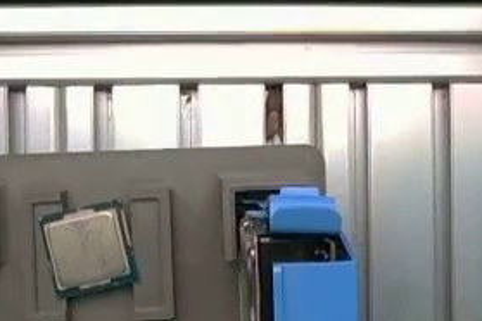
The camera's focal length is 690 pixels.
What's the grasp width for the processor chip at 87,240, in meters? 0.036 meters or so.
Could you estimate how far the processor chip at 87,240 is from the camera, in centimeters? That's 29.6 centimeters.
